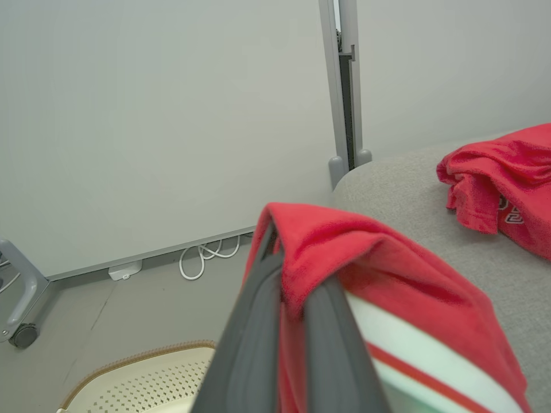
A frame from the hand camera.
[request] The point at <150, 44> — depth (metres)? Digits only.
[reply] 0.571
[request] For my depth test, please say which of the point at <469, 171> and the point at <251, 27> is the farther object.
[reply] point at <251, 27>
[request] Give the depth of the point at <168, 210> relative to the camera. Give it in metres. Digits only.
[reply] 0.788
